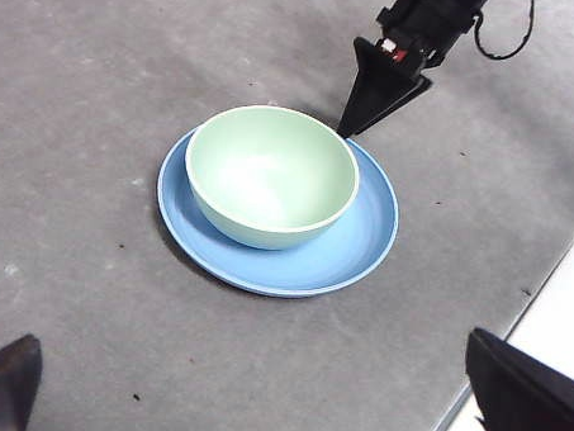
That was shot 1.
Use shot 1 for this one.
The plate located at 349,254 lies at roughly 46.6 centimeters from the camera.
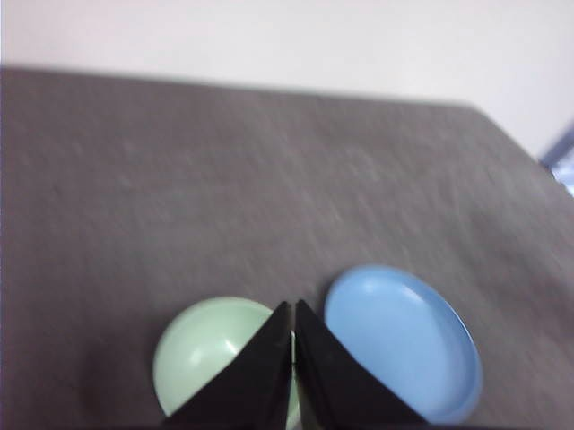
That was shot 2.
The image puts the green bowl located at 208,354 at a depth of 40.5 centimeters.
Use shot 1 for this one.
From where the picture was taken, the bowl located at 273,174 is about 51.5 centimeters away.
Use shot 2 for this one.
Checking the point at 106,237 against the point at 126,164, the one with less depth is the point at 106,237.
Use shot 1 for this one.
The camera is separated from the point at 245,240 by 43.5 centimeters.
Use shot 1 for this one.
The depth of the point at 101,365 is 37.8 centimeters.
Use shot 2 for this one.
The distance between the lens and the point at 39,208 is 46.9 centimeters.
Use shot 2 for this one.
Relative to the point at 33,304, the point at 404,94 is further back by 60.5 centimeters.
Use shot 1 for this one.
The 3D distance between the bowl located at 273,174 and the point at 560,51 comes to 45.2 centimeters.
